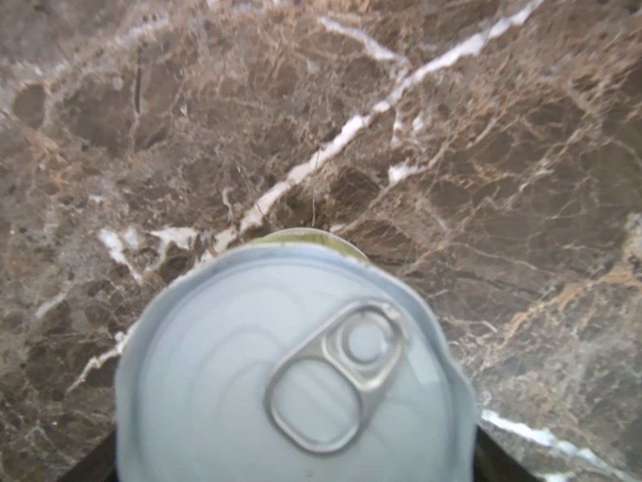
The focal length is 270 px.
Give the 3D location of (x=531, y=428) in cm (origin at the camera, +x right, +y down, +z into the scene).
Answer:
(8.8, 7.4, 12.3)

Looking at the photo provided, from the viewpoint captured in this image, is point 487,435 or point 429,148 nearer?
point 487,435

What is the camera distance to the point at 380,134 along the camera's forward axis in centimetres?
11.1

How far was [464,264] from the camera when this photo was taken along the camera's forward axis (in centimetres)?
11.7

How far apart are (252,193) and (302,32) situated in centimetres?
6.3

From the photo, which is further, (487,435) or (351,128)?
(351,128)

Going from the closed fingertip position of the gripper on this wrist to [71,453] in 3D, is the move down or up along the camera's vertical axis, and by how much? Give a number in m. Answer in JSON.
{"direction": "down", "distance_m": 0.045}

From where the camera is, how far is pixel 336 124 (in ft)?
0.362

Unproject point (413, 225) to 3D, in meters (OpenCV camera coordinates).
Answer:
(0.037, -0.006, 0.115)

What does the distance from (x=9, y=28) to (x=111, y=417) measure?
0.545ft

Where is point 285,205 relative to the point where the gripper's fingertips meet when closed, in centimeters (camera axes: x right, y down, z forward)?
(-0.5, -6.3, 1.8)

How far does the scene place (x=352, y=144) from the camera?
111 mm

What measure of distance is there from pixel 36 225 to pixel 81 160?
0.035 m

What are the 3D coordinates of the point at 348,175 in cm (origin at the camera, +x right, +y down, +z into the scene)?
(1.1, -2.5, 11.2)

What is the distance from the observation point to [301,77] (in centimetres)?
10.8

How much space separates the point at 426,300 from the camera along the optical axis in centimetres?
11.7

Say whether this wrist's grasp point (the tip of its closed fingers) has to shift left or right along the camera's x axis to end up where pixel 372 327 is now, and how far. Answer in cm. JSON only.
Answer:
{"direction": "right", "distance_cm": 2.0}

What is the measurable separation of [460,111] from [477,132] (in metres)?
0.011

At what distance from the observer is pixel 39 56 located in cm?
10.4

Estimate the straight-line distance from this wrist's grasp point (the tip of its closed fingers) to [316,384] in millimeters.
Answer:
46

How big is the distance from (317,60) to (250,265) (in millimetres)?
92

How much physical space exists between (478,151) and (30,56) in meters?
0.191

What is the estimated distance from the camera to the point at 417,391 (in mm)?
56

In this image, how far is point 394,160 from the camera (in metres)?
0.112
